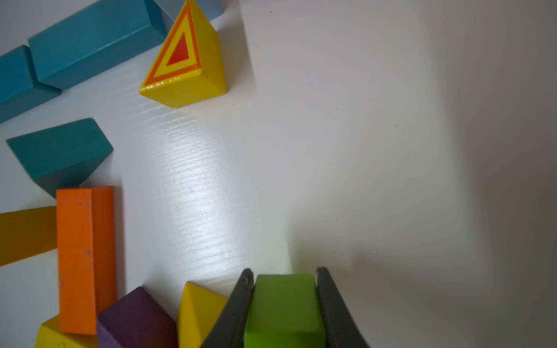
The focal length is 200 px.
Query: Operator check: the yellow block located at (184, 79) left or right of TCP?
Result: Hmm, left.
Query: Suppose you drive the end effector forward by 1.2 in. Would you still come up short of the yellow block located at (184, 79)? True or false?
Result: True
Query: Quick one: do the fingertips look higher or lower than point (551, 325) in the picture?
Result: In the picture, the fingertips appear higher than point (551, 325).
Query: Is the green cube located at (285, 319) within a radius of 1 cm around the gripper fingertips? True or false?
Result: False
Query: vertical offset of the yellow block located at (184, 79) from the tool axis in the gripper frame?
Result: Go 3.2 in up.
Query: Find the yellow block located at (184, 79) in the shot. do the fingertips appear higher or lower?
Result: In the shot, the fingertips appear lower than the yellow block located at (184, 79).
